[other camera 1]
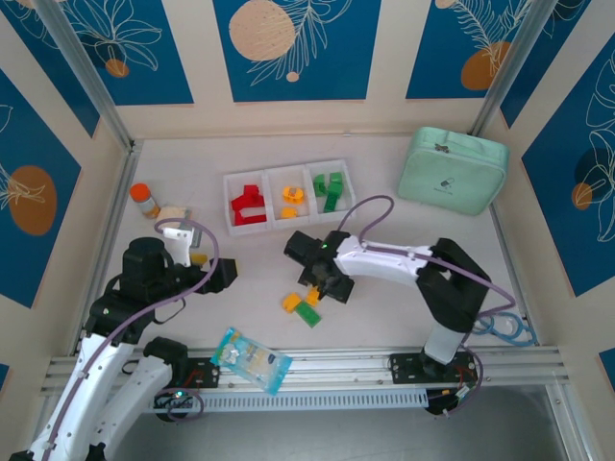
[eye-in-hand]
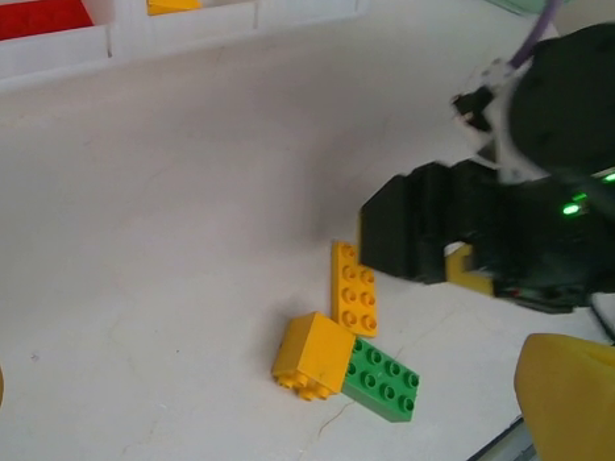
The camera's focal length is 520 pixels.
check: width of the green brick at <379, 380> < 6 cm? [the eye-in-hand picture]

Yes

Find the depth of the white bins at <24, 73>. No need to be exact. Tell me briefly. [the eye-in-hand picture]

The white bins at <24, 73> has a depth from the camera of 29 cm.

